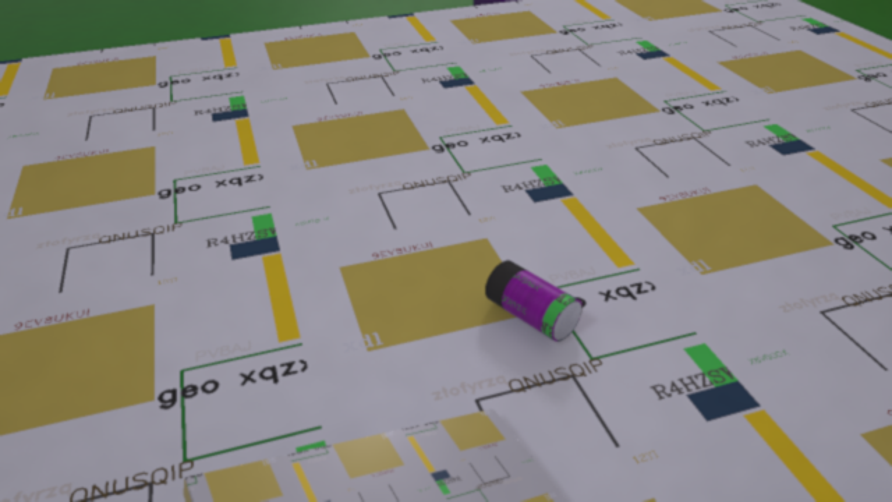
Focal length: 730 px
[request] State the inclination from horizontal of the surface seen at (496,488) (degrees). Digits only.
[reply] 16
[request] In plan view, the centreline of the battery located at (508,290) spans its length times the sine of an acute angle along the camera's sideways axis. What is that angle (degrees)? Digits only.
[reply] 43
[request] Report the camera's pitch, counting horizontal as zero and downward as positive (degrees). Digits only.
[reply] 36
